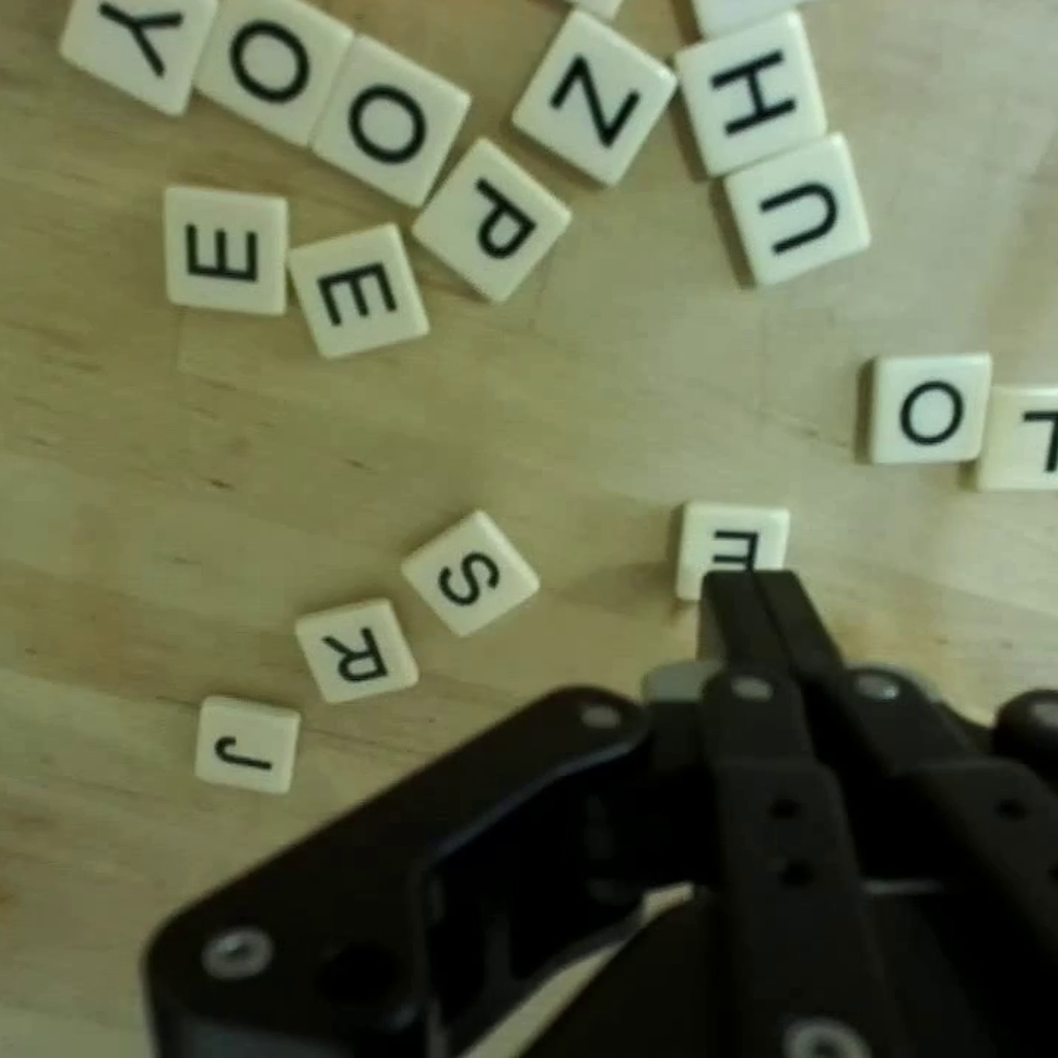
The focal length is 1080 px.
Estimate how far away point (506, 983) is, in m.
0.108
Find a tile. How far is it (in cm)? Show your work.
Position in the image: (597, 93)
Opposite edges: (541, 64), (650, 133)
Size in the image = sqrt((650 - 541)^2 + (133 - 64)^2) = 129 px
Actual size: about 1.9 cm
Depth = focal length * actual size / size in the image = 1080 * 1.9 / 129 = 15.9 cm
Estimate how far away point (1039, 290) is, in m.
0.176
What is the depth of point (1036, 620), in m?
0.203
